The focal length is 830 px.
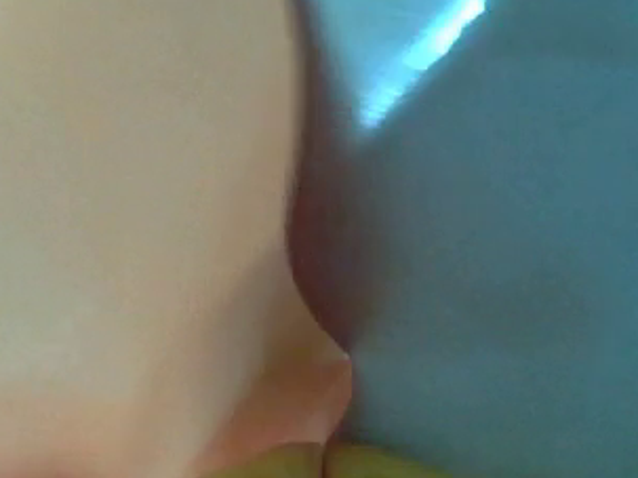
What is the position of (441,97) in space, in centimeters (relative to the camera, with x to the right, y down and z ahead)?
(1.0, -1.2, 6.9)

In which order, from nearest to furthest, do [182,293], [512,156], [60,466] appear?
[512,156], [182,293], [60,466]

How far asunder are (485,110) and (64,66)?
44 mm

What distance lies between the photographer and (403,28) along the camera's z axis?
2.64 inches

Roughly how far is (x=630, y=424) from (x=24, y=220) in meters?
0.071

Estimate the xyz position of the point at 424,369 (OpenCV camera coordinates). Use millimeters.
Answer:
(11, 13, 86)

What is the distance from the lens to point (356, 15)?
68 millimetres

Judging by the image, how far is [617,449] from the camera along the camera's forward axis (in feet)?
0.266

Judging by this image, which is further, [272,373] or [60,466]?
[60,466]

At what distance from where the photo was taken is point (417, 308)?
3.23 inches

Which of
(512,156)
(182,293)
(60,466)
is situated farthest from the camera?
(60,466)

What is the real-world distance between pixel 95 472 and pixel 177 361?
0.105 ft

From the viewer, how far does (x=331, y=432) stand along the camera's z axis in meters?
0.096

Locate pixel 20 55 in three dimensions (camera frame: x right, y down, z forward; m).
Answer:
(-0.032, -0.019, 0.086)

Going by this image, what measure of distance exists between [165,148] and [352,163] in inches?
0.82

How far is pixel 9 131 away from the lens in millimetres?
93

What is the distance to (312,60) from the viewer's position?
2.84 inches

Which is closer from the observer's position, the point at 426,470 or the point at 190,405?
the point at 426,470

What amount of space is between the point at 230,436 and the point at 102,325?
21 mm

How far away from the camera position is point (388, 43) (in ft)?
0.224

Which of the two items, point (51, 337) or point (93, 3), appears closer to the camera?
point (93, 3)

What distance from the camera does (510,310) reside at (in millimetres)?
77
